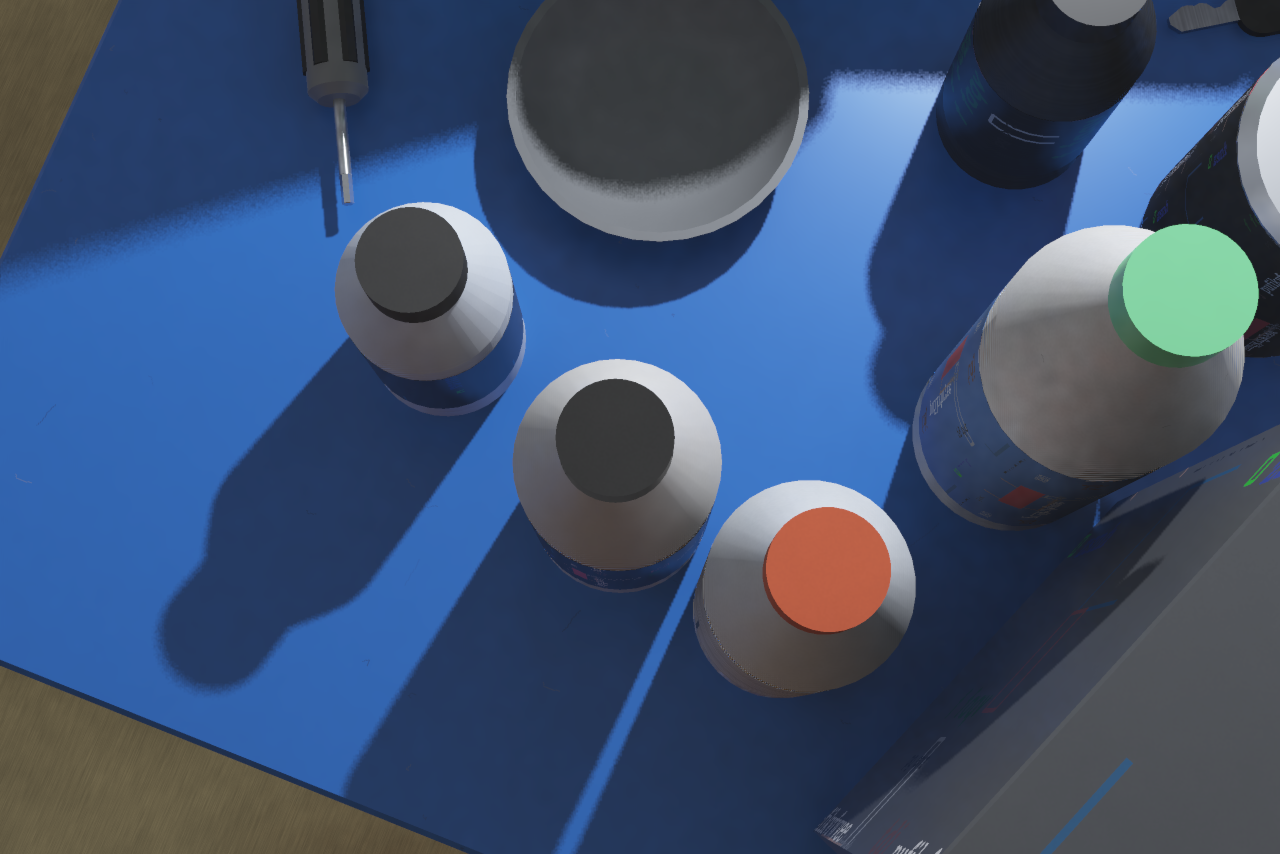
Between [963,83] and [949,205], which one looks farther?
[949,205]

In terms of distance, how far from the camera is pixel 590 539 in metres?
0.495

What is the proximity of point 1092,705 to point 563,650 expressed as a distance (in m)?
0.247

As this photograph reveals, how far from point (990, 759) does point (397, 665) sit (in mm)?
238

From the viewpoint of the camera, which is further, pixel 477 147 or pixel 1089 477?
pixel 477 147

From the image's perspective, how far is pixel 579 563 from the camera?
51.8 centimetres

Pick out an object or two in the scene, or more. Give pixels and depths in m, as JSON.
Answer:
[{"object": "bottle", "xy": [618, 473], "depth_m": 0.464}]

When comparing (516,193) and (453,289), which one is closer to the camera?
(453,289)

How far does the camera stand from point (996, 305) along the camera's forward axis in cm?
48.0

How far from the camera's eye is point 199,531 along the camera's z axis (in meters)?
0.604

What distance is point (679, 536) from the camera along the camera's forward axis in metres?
0.502

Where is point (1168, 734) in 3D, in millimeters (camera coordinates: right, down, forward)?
(109, 63, 381)

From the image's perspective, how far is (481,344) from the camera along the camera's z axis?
21.16 inches

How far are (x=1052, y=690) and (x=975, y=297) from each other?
0.726ft

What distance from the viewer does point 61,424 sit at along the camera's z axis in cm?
61.0

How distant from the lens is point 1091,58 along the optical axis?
527 millimetres

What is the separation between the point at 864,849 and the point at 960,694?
9.5 cm

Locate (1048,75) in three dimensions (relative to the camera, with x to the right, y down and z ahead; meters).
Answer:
(0.118, -0.101, 0.534)
